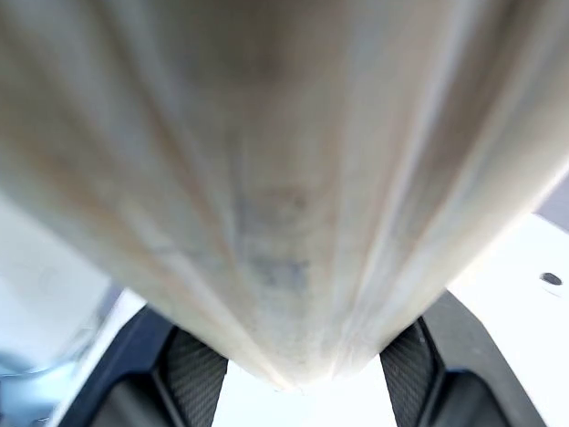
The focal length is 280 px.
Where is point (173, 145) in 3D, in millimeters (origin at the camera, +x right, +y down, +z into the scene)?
(-21, -13, 54)

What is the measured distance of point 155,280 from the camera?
0.065 meters

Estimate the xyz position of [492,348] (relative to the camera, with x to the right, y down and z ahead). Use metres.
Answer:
(0.046, 0.030, 0.058)

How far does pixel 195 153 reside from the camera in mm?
52

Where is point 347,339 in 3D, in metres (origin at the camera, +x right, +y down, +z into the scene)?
(0.015, 0.031, 0.065)

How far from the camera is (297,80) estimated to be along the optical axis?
0.050 meters

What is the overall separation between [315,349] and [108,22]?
85mm

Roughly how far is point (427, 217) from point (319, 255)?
0.021 metres

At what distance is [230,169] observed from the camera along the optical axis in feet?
0.166

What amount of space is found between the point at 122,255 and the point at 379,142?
0.197 ft

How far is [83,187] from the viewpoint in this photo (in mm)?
64

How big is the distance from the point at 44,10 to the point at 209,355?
87mm

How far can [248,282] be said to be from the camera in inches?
2.38

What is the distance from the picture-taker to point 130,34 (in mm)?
58

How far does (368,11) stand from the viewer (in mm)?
49

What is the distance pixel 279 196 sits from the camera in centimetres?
5.1
